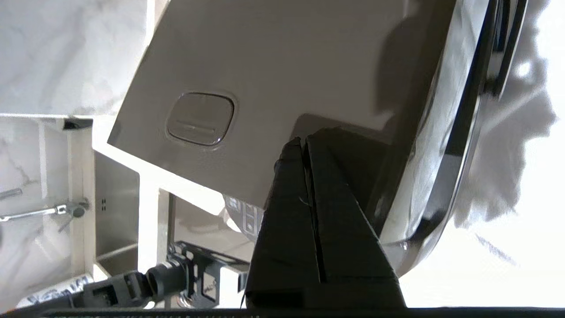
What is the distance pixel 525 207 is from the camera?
1.021ft

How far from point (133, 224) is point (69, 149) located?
42.2 cm

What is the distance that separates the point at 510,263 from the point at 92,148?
1.306 m

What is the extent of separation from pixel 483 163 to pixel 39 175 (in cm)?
133.3

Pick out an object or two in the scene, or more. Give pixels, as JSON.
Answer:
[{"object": "oblong release button", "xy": [200, 119]}, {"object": "lid", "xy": [287, 66]}]

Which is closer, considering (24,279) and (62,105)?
(62,105)

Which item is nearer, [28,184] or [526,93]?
[526,93]

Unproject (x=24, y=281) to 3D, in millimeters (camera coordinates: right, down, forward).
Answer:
(-1005, 473, 1096)

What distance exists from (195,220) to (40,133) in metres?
0.689

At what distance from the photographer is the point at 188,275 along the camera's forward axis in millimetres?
682

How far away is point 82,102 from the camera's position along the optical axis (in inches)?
25.14

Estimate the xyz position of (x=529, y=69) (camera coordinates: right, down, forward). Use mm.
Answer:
(257, -94, 292)

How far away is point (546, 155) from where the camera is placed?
0.965 ft

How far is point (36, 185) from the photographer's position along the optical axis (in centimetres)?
102.7

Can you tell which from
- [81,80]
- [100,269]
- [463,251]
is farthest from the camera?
[100,269]

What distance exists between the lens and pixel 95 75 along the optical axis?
648 millimetres

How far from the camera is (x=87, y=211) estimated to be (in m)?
1.154

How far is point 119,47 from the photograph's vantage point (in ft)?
2.208
